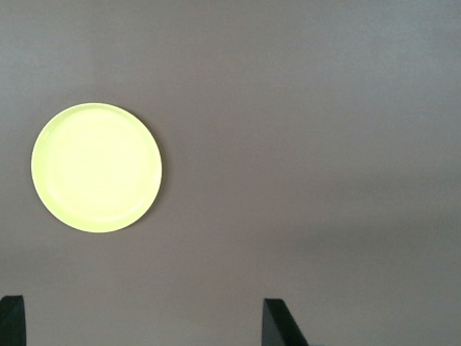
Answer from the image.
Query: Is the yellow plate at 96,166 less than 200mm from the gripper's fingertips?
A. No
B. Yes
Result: A. No
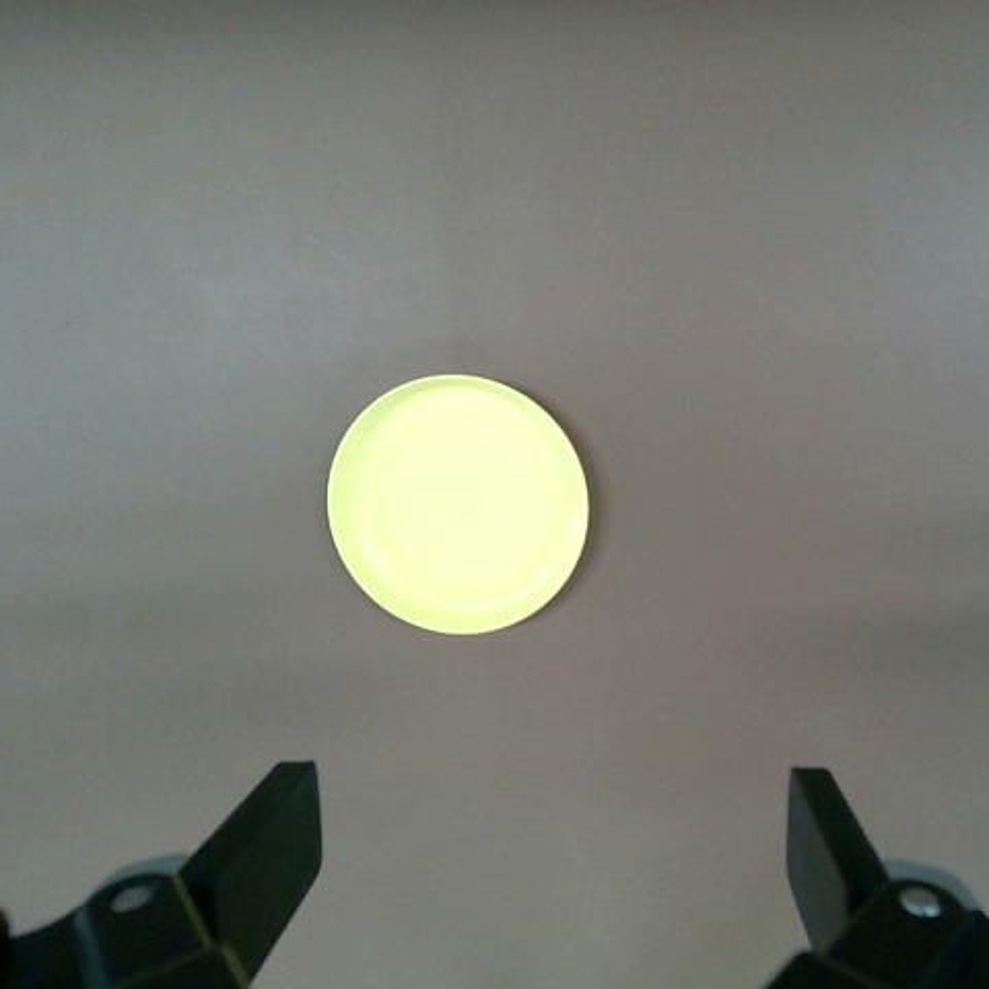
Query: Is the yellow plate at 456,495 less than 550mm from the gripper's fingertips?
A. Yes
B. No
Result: A. Yes
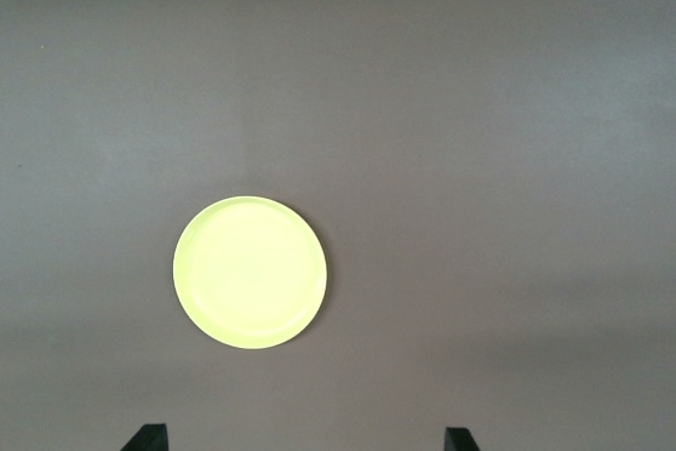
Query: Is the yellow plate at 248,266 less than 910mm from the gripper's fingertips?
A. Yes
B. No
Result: A. Yes
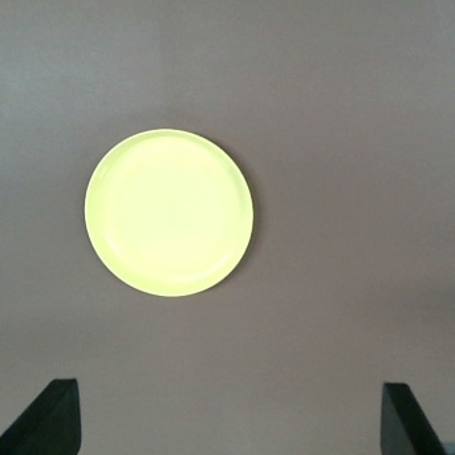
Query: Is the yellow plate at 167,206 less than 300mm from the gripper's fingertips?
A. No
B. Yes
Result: A. No
